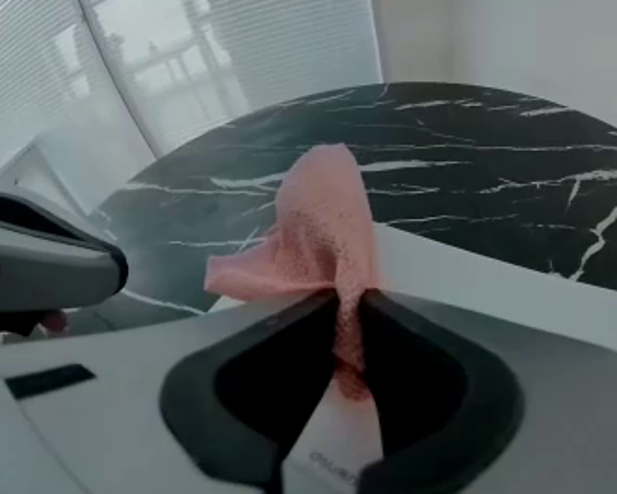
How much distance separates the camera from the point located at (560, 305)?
4.0 inches
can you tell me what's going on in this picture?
a gripper with black jaws is holding a piece of pink fabric in front of a dark, marble-patterned table, with window blinds behind.
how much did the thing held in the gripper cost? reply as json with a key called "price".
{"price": "can't tell from the photo"}
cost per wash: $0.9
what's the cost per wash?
the cost per wash is $0.9.
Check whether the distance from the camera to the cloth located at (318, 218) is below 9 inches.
Yes
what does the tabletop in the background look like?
dark with white marble-like veins
